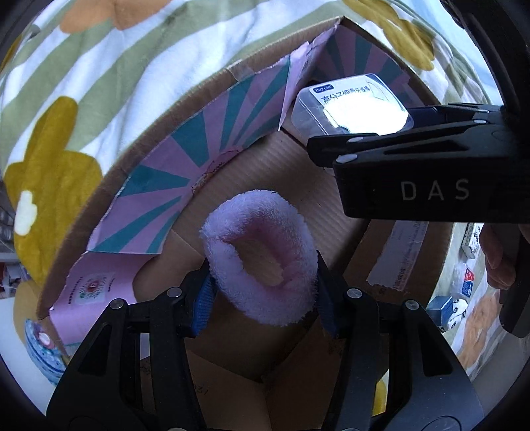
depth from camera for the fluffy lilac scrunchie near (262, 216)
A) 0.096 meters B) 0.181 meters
A)
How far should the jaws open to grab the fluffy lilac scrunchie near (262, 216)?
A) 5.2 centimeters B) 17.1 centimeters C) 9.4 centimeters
A)
